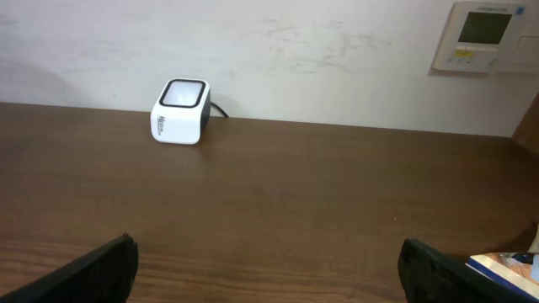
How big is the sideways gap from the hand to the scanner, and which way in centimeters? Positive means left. 15.5
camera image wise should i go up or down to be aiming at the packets down
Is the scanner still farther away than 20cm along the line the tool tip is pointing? yep
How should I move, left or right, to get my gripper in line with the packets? right
